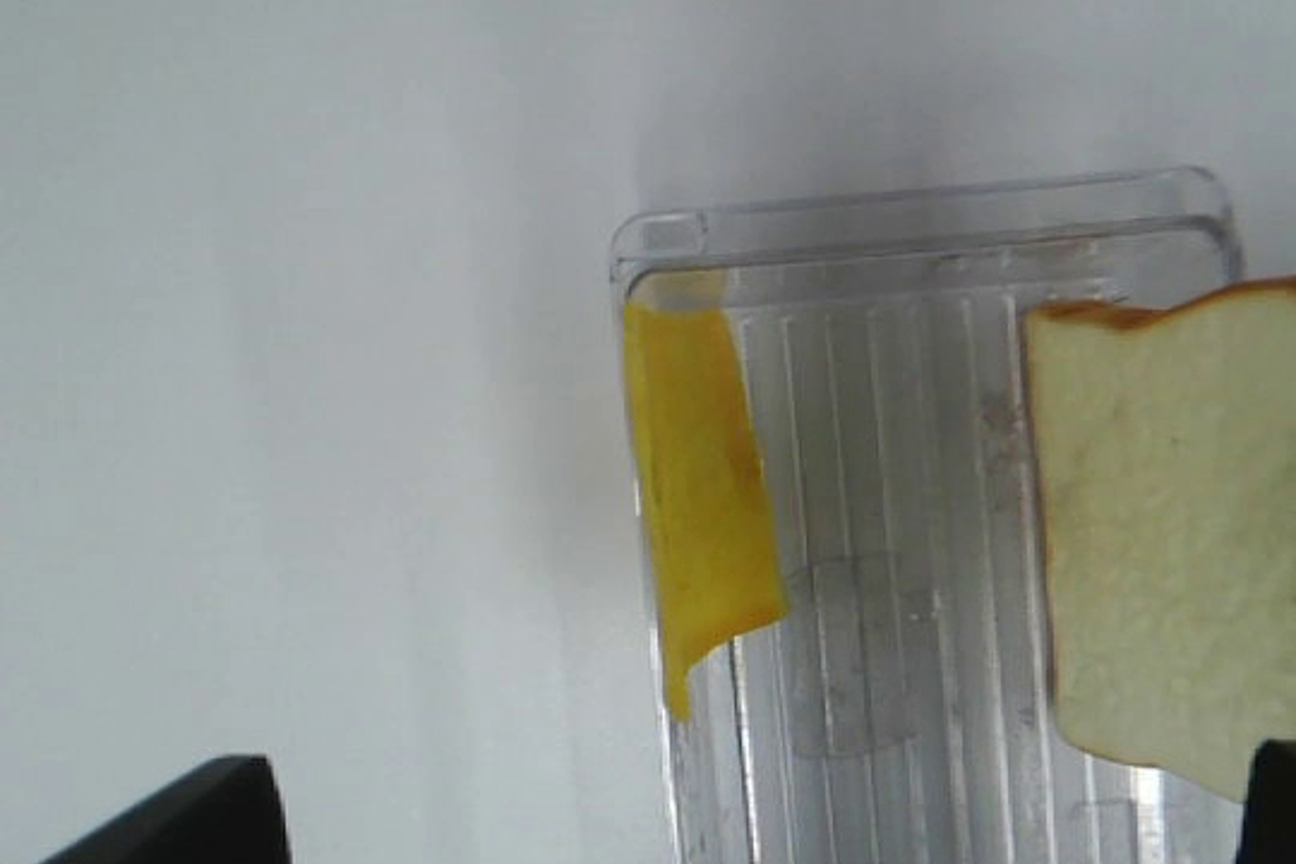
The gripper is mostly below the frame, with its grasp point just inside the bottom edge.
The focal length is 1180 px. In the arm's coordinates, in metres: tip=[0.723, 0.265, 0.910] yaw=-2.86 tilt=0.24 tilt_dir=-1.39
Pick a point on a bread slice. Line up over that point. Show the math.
Bread slice: pixel (1287, 471)
Spot straight below the gripper: (732, 565)
Offset right in the picture ≈ 0.098 m
Offset up in the picture ≈ 0.031 m
Picture right, in the arm's axes = (cos(yaw), sin(yaw)) = (cos(-2.86), sin(-2.86)) = (-0.961, -0.278)
Picture up, in the arm's axes = (-sin(yaw), cos(yaw)) = (0.278, -0.961)
Move = offset right * picture right + offset up * picture up = 0.098 * (-0.961, -0.278) + 0.031 * (0.278, -0.961) = (-0.086, -0.057) m
New position = tip + move = (0.723, 0.265) + (-0.086, -0.057) = (0.637, 0.208) m
Distance to move = sqrt((-0.086)^2 + (-0.057)^2) = 0.103 m
Lined up to begin with (within 0.02 m)? 0.103 >= 0.02, so no
